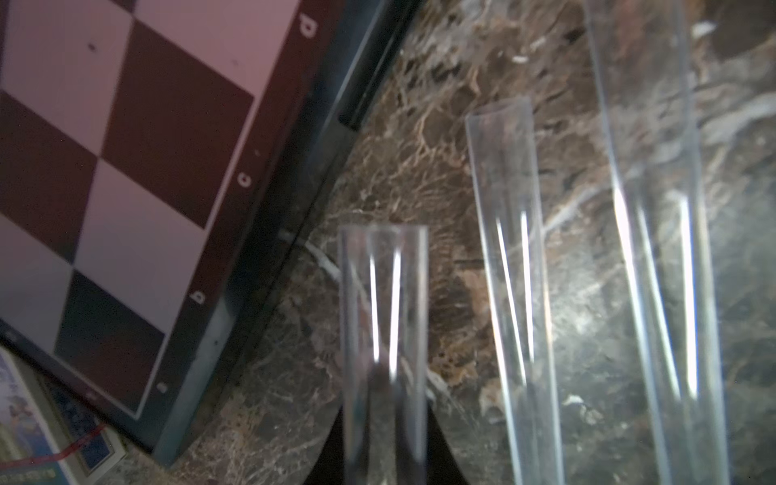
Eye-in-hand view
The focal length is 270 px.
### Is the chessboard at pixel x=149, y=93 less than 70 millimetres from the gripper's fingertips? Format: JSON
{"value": false}

